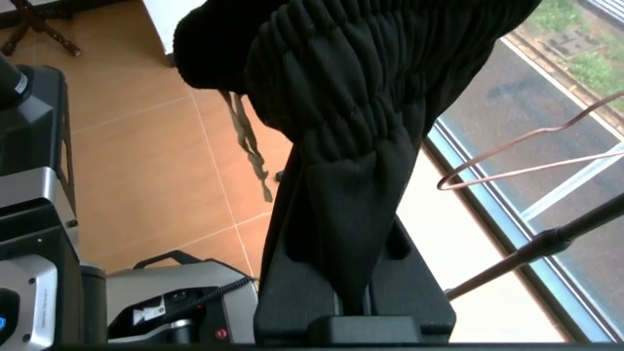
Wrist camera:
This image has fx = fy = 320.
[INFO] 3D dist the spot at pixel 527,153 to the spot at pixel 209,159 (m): 1.326
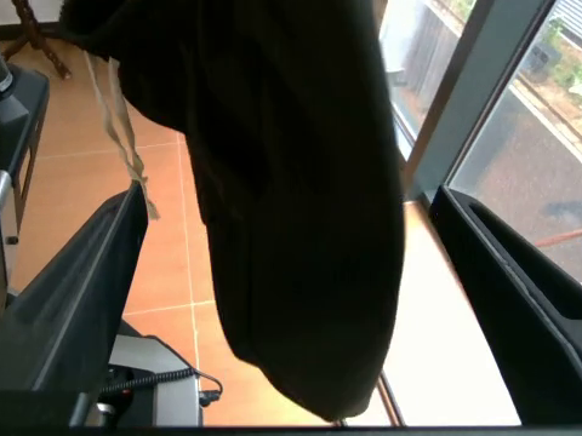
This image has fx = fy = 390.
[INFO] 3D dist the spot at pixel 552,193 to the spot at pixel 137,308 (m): 1.334
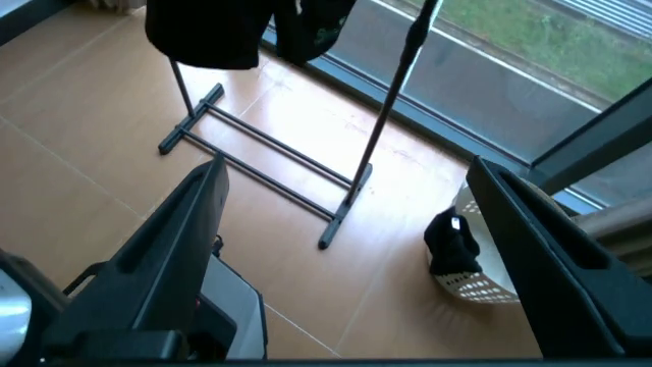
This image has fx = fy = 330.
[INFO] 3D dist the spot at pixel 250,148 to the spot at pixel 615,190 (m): 1.479
